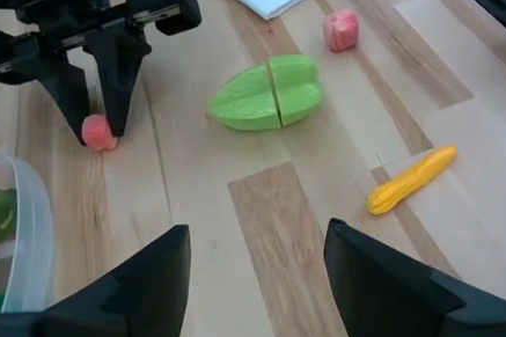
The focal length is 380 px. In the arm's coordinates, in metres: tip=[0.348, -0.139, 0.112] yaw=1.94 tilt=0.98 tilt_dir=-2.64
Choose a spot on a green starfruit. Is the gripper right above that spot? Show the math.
Green starfruit: pixel (269, 92)
Going straight down, the gripper lands at: (282, 331)
Error right in the picture ≈ 0.008 m, ignoring height (the point only appears left of the landing spot because of the viewpoint)
Error up in the picture ≈ 0.138 m
Picture right, in the arm's axes = (cos(yaw), sin(yaw)) = (cos(1.94), sin(1.94)) = (-0.361, 0.933)
Picture up, in the arm's axes = (-sin(yaw), cos(yaw)) = (-0.933, -0.361)
Move = error right × picture right + error up × picture up = 0.008 × (-0.361, 0.933) + 0.138 × (-0.933, -0.361) = (-0.132, -0.042) m
New position = tip + move = (0.348, -0.139) + (-0.132, -0.042) = (0.216, -0.181) m
Distance to move = √((-0.132)² + (-0.042)²) = 0.139 m
Lined up (within 0.02 m)? 0.139 ≥ 0.02, so no
